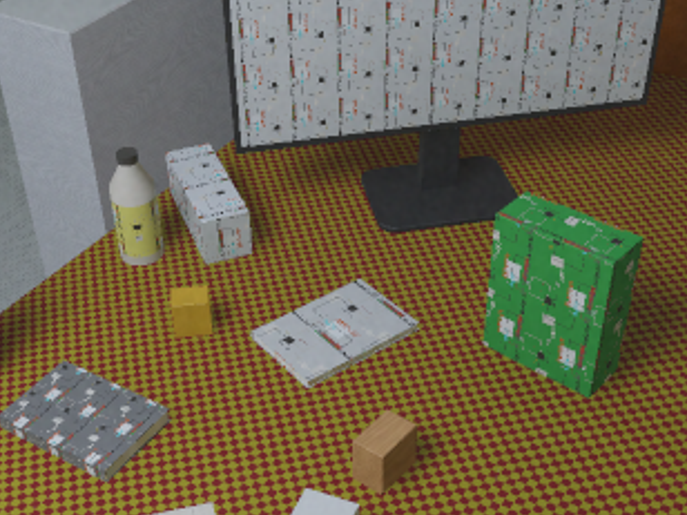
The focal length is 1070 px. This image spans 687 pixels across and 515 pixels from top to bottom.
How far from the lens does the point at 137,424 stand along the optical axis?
1.24 metres

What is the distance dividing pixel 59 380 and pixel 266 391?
10.14 inches

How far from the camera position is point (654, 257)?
1521 mm

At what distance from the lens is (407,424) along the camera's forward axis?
1.17m

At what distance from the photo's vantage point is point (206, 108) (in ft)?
8.16

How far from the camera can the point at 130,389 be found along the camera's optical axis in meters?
1.31

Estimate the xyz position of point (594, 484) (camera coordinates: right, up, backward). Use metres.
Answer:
(0.275, -0.250, -1.183)

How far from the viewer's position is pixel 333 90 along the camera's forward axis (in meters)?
1.51

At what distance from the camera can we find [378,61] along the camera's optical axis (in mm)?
1500

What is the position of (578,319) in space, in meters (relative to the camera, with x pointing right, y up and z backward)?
(0.269, -0.073, -1.246)

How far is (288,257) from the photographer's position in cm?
153.3
